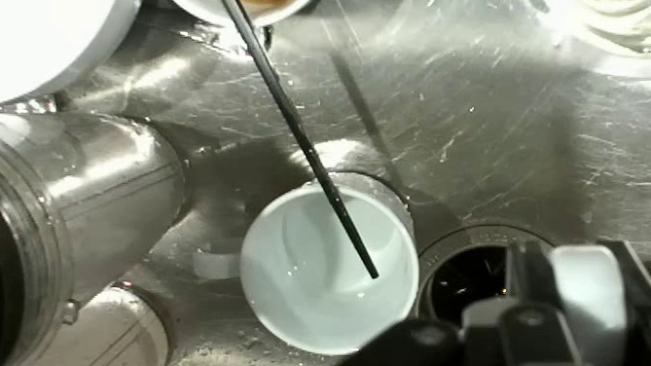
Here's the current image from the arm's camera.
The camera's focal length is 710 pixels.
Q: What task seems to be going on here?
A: It looks like dishes in a metal sink are being cleared or washed, though the photo doesn't make it certain.
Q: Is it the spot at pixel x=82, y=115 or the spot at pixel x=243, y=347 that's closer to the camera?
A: the spot at pixel x=82, y=115
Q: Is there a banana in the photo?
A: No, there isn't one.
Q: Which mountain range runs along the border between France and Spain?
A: The Pyrenees run along the border between France and Spain.
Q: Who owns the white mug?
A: I can't tell who owns the mug from a photo.
